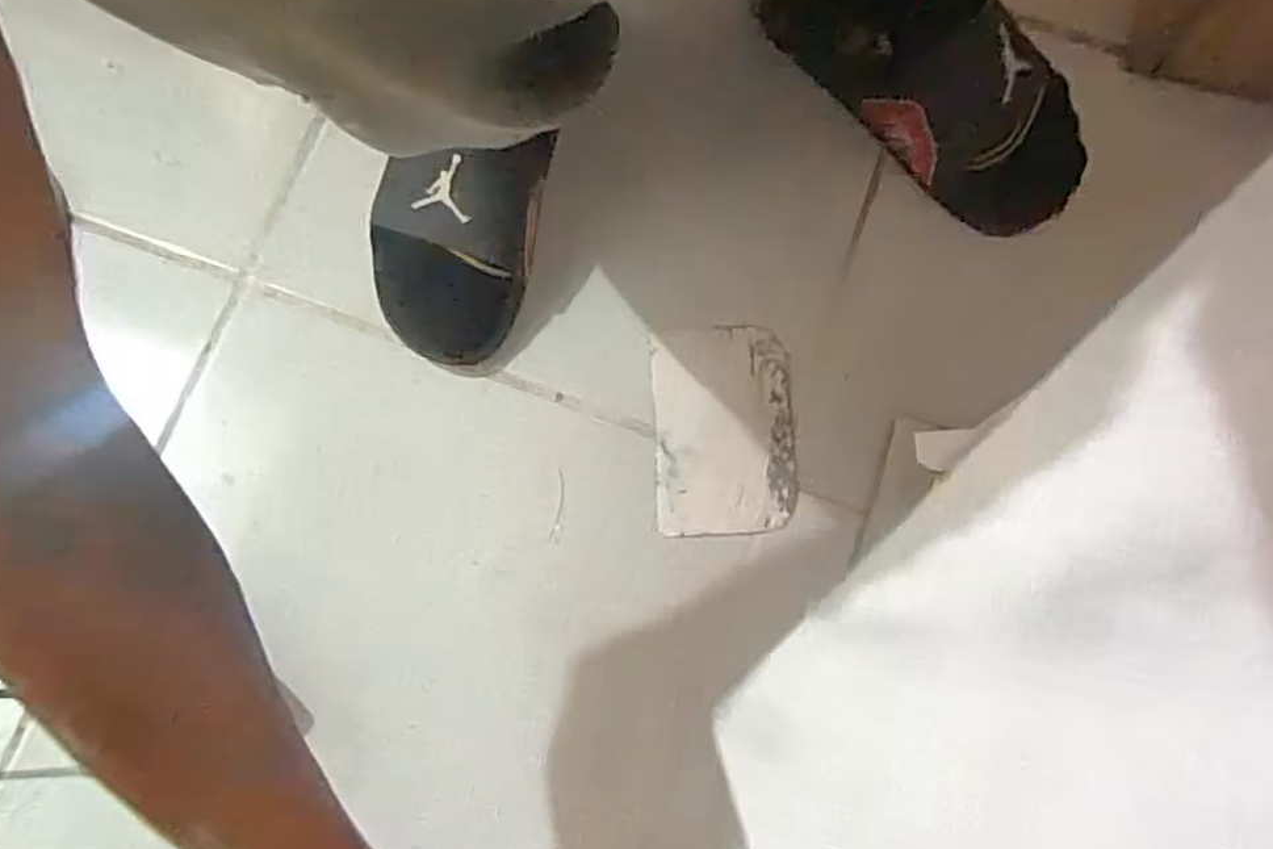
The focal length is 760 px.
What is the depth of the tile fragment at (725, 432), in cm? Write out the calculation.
Endpoints: (721, 326), (721, 536)
Actual size: about 14.5 cm
Size in pixels = 536 - 326 = 210 px
Depth = focal length * actual size / size in pixels = 760 * 14.5 / 210 = 52.5 cm
